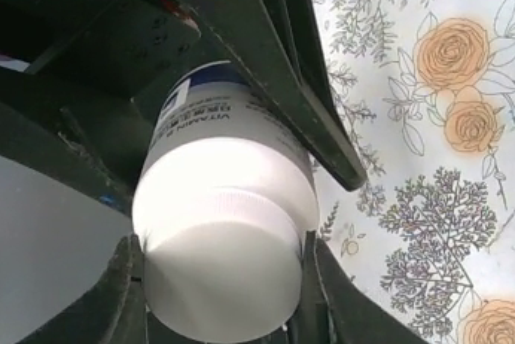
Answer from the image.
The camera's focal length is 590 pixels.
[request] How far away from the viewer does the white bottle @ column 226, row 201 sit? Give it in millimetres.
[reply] 133
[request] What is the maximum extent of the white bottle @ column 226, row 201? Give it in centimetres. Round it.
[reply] 7
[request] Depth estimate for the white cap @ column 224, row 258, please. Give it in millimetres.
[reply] 133
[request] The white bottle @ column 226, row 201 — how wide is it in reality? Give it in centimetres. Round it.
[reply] 5
